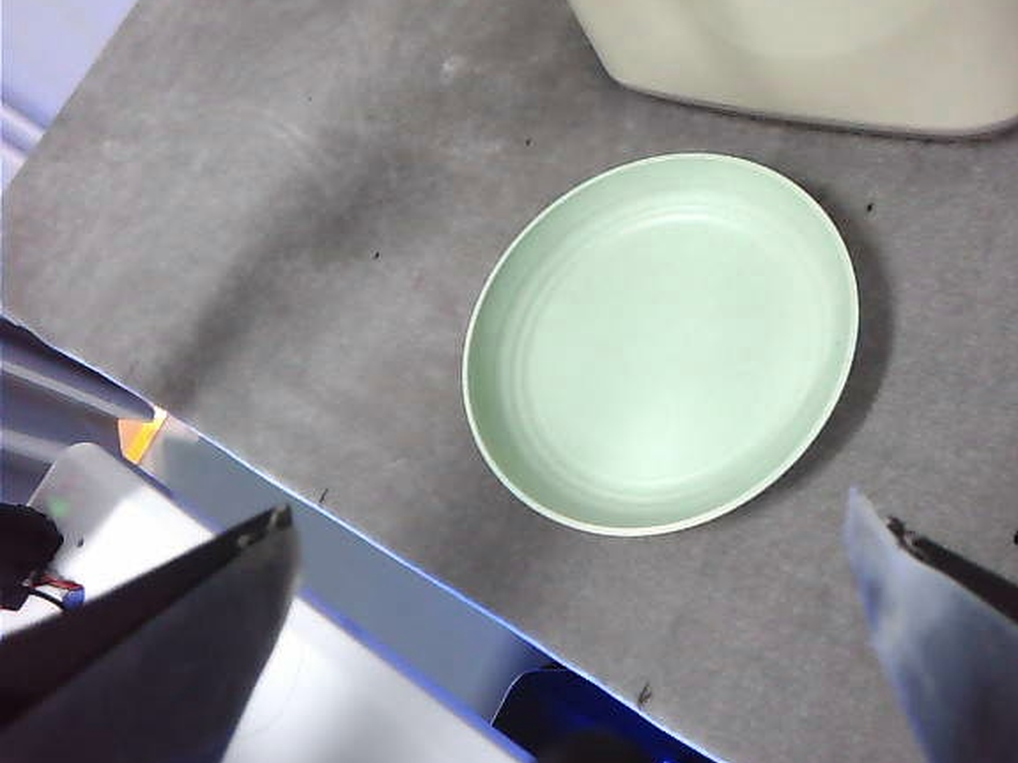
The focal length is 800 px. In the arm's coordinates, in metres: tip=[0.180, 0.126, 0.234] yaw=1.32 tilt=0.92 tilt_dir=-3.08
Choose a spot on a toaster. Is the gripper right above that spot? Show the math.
Toaster: at (930, 43)
Where the gripper would land: (790, 687)
Error right in the image ≈ 0.095 m
Error up in the image ≈ 0.227 m
Image right, in the arm's axes = (cos(yaw), sin(yaw)) = (cos(1.32), sin(1.32)) = (0.248, 0.969)
Image up, in the arm's axes = (-sin(yaw), cos(yaw)) = (-0.969, 0.248)
Move = error right · image right + error up · image up = 0.095 · (0.248, 0.969) + 0.227 · (-0.969, 0.248) = (-0.196, 0.148) m
New position = tip + move = (0.180, 0.126) + (-0.196, 0.148) = (-0.016, 0.274) m
Length of the move = √((-0.196)² + 0.148²) = 0.246 m
Lined up (within 0.02 m)? 0.246 ≥ 0.02, so no
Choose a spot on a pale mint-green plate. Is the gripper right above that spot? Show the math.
Pale mint-green plate: at (663, 331)
Where the gripper would land: (790, 687)
Error right in the image ≈ -0.042 m
Error up in the image ≈ 0.168 m
Image right, in the arm's axes = (cos(yaw), sin(yaw)) = (cos(1.32), sin(1.32)) = (0.248, 0.969)
Image up, in the arm's axes = (-sin(yaw), cos(yaw)) = (-0.969, 0.248)
Move = error right · image right + error up · image up = -0.042 · (0.248, 0.969) + 0.168 · (-0.969, 0.248) = (-0.173, 0.001) m
New position = tip + move = (0.180, 0.126) + (-0.173, 0.001) = (0.007, 0.127) m
Length of the move = √((-0.173)² + 0.001²) = 0.173 m
Lined up (within 0.02 m)? 0.173 ≥ 0.02, so no
